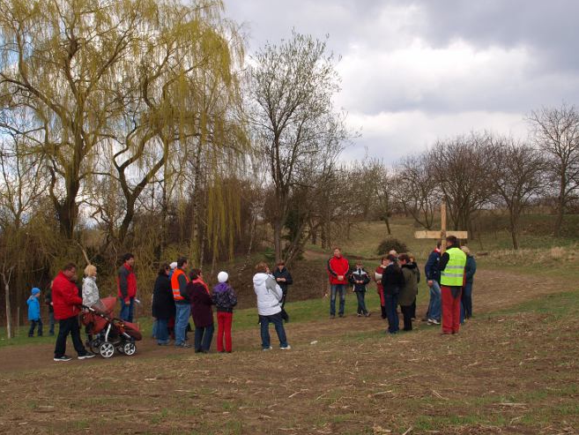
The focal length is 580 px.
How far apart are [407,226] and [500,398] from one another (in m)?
54.9

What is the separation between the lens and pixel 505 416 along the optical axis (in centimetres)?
552

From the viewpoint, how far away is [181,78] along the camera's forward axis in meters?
18.2

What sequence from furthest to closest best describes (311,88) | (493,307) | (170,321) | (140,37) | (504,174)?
(504,174) → (311,88) → (140,37) → (493,307) → (170,321)

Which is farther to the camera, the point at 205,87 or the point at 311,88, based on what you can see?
the point at 311,88

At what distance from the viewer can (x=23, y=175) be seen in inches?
677

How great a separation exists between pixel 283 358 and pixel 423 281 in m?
17.1

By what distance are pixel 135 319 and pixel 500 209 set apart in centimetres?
4212

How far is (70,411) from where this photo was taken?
20.4 feet

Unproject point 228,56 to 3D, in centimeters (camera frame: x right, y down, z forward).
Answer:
(-202, -535, 1920)

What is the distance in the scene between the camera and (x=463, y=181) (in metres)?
43.7

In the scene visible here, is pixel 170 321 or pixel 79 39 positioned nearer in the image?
pixel 170 321

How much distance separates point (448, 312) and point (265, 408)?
5.47m

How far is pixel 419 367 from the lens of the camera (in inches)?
315

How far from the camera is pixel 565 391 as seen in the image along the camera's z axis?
6.39 m

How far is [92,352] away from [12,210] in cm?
851

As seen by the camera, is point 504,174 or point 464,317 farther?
point 504,174

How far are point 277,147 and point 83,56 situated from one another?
1271 cm

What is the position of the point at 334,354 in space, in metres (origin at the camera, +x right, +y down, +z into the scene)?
(0.73, 2.23, 9.45)

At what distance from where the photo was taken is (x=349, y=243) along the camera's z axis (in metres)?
45.0

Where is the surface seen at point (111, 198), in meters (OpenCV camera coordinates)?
(-5.55, -0.58, 17.94)

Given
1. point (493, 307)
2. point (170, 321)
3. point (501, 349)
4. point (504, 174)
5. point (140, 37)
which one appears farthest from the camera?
point (504, 174)

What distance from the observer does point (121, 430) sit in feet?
17.9
